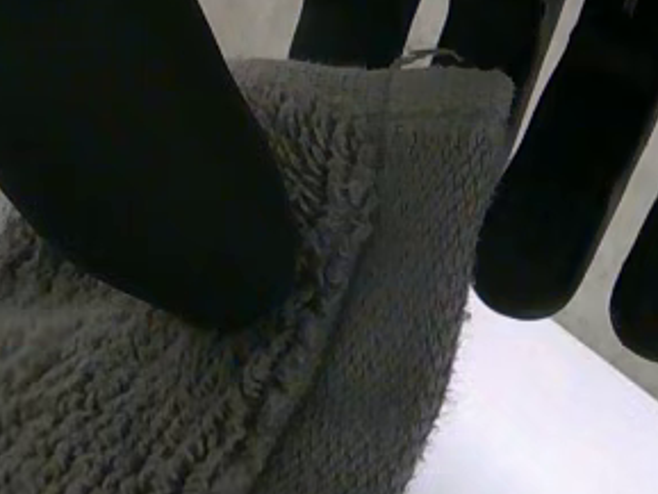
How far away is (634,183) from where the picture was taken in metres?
0.486

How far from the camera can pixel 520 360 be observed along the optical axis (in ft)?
1.335

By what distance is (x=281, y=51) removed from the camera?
560 mm

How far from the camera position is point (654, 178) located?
479mm
